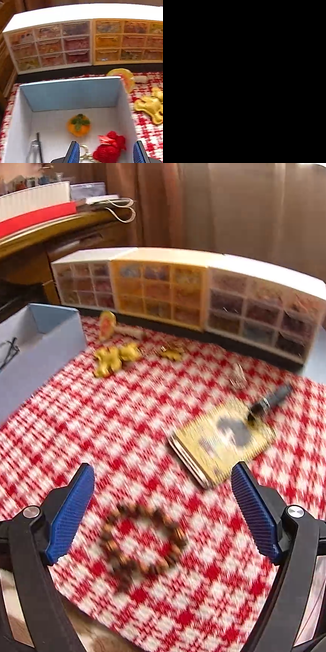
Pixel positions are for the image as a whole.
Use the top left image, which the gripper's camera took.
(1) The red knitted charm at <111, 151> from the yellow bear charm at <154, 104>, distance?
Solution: Around 12.3 cm, point to point.
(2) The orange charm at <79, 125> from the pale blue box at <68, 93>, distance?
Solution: Around 5.2 cm, point to point.
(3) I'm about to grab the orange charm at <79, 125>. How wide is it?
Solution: The orange charm at <79, 125>: about 3.6 cm.
